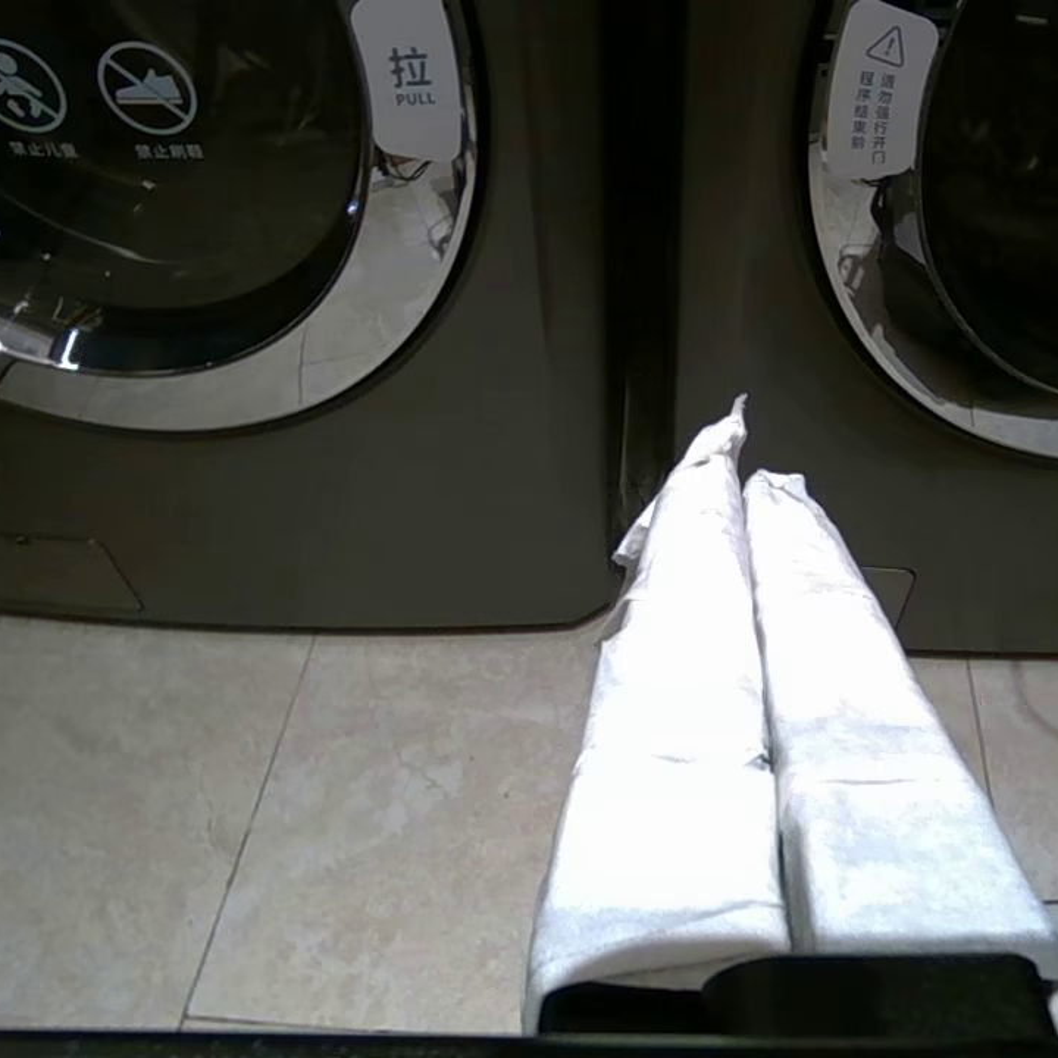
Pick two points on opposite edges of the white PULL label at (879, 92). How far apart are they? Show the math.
Physical size ≈ 5.4 cm
Edge pixels: (829, 83), (921, 101)
Size in pixels = √((921 - 829)² + (101 - 83)²) = 94 px
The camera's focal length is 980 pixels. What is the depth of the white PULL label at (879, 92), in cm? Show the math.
Distance from the camera = focal length · physical size / size in pixels = 980 · 5.4 / 94 = 56.3 cm
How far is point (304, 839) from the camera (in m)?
0.87
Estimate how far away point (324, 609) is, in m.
0.96
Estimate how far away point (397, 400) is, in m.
0.76
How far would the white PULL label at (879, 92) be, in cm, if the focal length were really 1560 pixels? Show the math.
Distance from the camera = focal length · physical size / size in pixels = 1560 · 5.4 / 94 = 89.6 cm
